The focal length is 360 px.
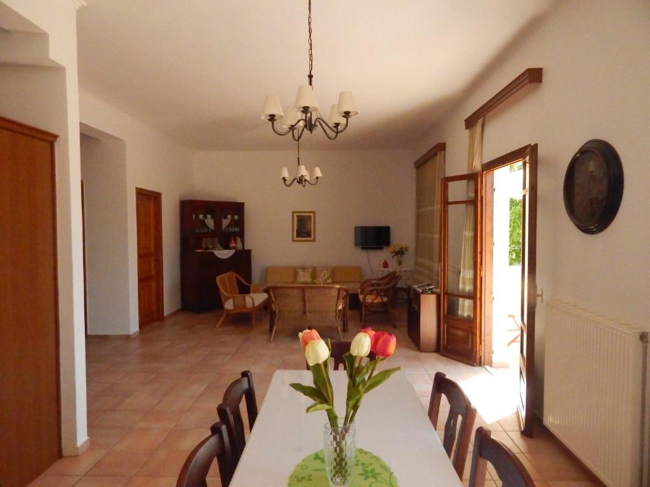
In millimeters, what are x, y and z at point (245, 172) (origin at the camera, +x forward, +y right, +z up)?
(7938, -1768, 1585)

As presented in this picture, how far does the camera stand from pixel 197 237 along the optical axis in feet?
23.0

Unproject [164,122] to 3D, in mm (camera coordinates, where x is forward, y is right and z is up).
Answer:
(5723, -2564, 1935)

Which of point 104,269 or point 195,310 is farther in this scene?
point 195,310

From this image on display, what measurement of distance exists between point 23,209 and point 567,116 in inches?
149

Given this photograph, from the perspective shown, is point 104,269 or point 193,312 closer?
point 104,269

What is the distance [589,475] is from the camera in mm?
2279

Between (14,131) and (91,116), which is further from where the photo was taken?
(91,116)

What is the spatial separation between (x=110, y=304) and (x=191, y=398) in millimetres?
2818

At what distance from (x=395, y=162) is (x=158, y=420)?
653cm

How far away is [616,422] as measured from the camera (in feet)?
6.37

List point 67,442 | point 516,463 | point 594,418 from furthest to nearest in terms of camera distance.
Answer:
1. point 67,442
2. point 594,418
3. point 516,463

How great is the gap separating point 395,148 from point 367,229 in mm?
1843

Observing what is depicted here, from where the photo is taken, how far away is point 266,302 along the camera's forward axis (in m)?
6.68

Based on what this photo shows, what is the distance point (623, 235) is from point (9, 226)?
12.0 feet

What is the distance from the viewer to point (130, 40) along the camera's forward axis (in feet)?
10.5

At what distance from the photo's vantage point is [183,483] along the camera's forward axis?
3.27 ft

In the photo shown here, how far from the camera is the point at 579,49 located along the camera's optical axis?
2.48m

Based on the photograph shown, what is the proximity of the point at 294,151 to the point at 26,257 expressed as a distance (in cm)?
611

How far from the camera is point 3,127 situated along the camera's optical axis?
2.10m

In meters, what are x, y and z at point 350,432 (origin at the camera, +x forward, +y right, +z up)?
(1.09, 0.08, -0.58)

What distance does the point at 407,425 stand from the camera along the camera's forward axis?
4.92ft

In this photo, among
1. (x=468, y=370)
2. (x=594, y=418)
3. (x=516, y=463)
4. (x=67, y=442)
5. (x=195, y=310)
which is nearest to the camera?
(x=516, y=463)
